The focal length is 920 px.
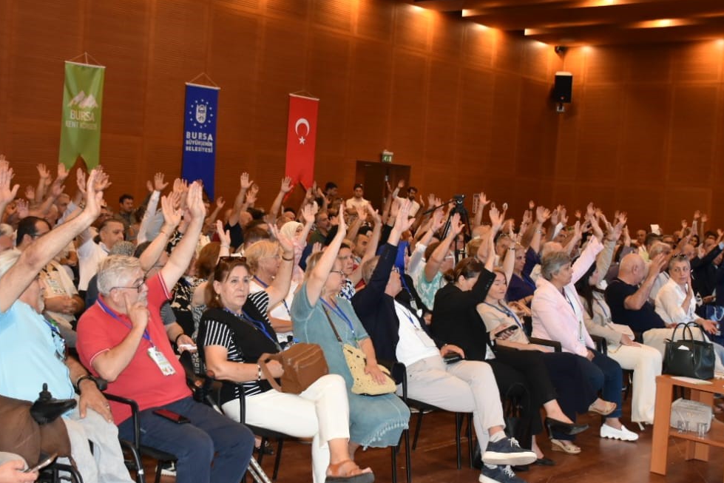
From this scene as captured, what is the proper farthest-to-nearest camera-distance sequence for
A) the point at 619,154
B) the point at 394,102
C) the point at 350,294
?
the point at 619,154 → the point at 394,102 → the point at 350,294

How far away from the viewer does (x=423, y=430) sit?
6.08 m

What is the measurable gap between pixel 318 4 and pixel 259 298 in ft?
35.2

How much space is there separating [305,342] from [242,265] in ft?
1.72

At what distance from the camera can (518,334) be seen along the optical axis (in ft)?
19.0

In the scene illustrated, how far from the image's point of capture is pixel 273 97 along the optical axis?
13929mm

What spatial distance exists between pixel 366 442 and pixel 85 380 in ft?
4.88

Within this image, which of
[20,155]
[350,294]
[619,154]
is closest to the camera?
[350,294]

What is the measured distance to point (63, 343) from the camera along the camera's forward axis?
3.50 metres

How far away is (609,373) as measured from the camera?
6.20 m

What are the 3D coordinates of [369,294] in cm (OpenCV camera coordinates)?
(4, 28, 489)

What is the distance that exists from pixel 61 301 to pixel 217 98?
345 inches

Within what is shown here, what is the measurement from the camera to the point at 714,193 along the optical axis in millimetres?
17459

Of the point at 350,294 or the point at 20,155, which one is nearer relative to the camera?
the point at 350,294

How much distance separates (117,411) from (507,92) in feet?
50.3

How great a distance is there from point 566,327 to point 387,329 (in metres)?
1.51

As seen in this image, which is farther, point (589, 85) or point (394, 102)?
point (589, 85)

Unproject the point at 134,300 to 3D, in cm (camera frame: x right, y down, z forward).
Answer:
(-90, 23, 366)

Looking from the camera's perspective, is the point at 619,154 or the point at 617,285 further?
the point at 619,154

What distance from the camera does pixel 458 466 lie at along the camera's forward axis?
5.24 metres

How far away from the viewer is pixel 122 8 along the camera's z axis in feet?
39.3

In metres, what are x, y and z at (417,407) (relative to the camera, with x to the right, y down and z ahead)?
(0.30, 0.90, 5.04)

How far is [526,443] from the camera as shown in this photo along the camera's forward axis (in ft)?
17.3
